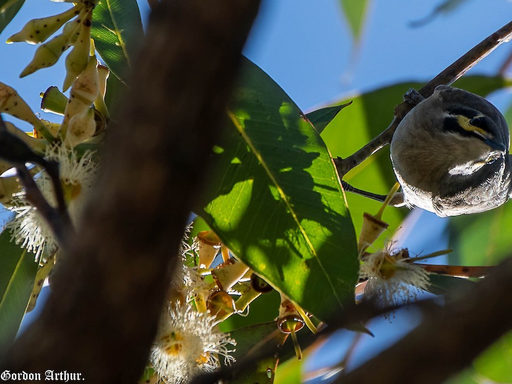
The estimated distance from the green leaf at pixel [282, 200] to the flower bud at pixel [78, 54] is 10.7 cm.
The scene depth at the cluster of white flowers at pixel [392, 277] is 44.0 cm.
From where the picture was taken, the green leaf at pixel [282, 200] is about 43.1 cm away.
As the crow flies, the point at [255, 233] to the cluster of white flowers at pixel [392, 277] is 6.6 cm.
Between the point at [203, 145] and the point at [201, 302], the greater distance from the camera belongs to the point at [201, 302].
When the point at [124, 212] and the point at [255, 233] are compared by camera distance, the farther is the point at [255, 233].
The point at [203, 145] lies at a distance from the point at [124, 212] of about 2.5 cm.
